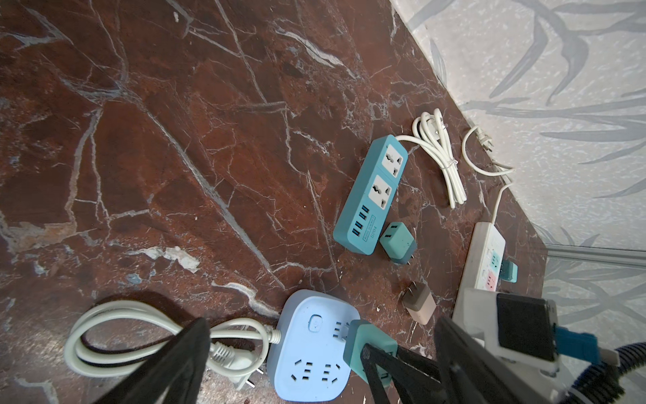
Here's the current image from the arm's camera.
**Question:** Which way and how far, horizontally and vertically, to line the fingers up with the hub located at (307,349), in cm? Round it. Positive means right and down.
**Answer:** -1, 15

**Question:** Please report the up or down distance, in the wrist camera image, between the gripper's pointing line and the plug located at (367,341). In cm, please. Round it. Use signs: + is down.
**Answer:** 13

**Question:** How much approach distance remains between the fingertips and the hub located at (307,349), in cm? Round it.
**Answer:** 9

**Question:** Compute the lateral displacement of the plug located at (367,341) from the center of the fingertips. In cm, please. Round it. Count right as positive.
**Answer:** 5

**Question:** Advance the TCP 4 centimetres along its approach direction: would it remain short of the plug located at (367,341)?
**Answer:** Yes

